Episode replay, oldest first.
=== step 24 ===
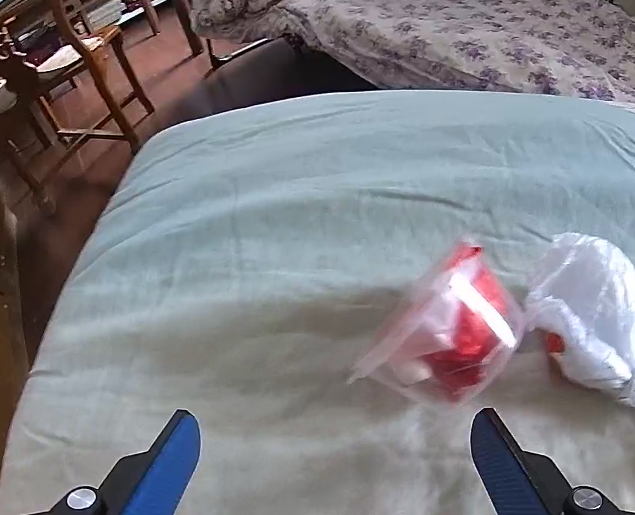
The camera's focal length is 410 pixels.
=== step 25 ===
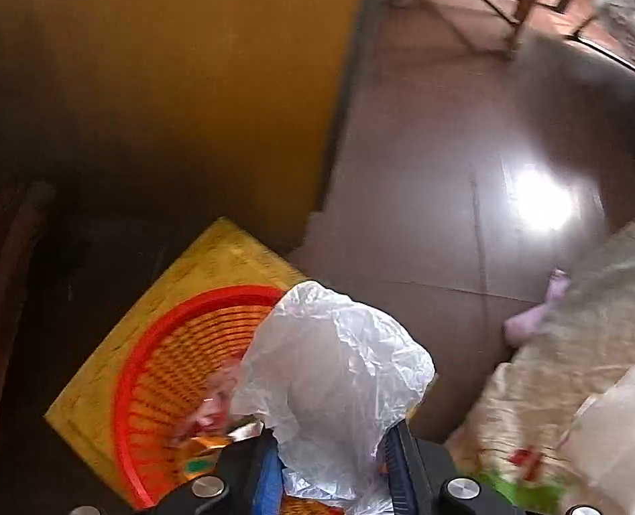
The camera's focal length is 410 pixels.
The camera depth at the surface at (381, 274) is 73.7 cm.
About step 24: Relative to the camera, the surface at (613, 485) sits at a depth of 9.4 cm.
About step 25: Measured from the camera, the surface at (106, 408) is 42.3 cm away.
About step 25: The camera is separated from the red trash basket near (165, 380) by 33.3 cm.
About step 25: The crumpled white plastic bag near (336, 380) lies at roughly 9.5 cm from the camera.
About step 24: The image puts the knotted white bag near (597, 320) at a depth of 11.3 cm.
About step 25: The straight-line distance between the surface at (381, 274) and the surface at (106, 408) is 50.7 cm.
